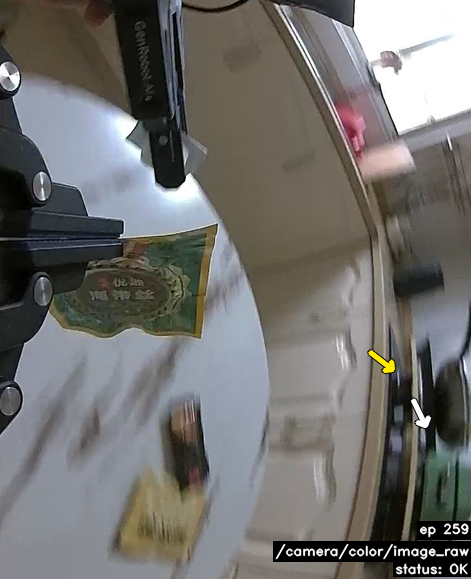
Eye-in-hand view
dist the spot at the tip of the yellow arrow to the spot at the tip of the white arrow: 212 millimetres
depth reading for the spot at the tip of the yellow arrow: 995 millimetres
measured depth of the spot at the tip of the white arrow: 894 millimetres
